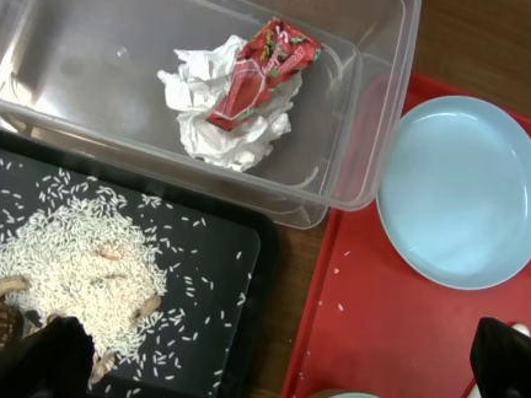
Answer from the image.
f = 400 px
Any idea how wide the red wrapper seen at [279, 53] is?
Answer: 40 mm
